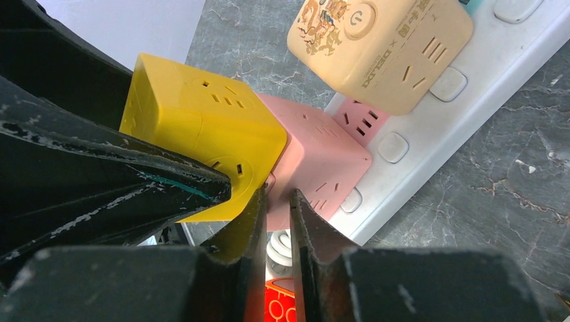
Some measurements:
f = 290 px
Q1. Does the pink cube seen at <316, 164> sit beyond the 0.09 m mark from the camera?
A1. Yes.

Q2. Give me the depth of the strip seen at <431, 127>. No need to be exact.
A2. ~0.15 m.

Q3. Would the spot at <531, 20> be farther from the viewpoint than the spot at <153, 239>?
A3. No.

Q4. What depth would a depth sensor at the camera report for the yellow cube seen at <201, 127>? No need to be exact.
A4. ~0.11 m.

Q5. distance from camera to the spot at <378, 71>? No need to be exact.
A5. ~0.13 m.

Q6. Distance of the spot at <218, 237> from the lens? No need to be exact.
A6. ~0.09 m.

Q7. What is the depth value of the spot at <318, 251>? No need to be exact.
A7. ~0.07 m.

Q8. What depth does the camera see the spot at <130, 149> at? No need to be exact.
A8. ~0.09 m.

